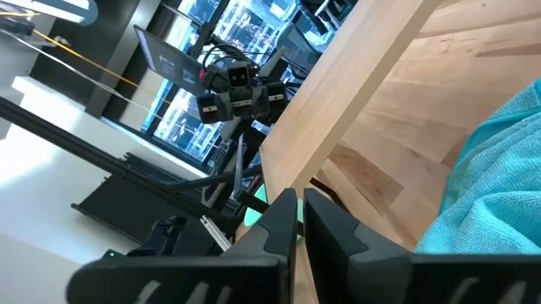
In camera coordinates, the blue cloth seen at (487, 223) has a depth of 0.184 m.
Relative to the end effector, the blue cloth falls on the right.
